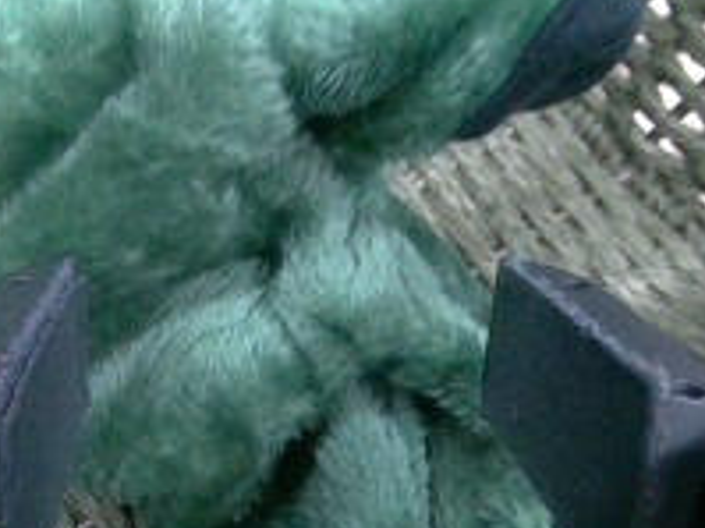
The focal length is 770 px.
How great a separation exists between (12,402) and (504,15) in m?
0.079

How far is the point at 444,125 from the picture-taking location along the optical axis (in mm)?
115

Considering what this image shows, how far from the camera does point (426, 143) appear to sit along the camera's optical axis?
0.119 meters

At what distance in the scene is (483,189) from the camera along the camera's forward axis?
7.44 inches

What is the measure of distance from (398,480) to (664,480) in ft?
0.203

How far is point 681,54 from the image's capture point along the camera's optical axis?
0.542ft

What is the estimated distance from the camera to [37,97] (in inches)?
4.47

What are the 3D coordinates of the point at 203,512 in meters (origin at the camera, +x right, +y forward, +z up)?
(-0.026, 0.130, -0.043)

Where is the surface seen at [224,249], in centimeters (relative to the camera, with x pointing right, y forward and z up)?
(-2.1, 12.3, 0.2)

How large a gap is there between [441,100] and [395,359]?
0.043 metres

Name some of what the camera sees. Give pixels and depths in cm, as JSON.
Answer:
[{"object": "plush", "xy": [178, 108], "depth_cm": 11.1}]

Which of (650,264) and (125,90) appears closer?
(125,90)

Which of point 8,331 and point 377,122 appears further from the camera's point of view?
point 377,122

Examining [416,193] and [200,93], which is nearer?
[200,93]

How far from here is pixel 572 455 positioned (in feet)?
0.288

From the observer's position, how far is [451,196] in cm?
18.7

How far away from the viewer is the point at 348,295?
0.124 meters

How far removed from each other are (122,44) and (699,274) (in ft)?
0.459
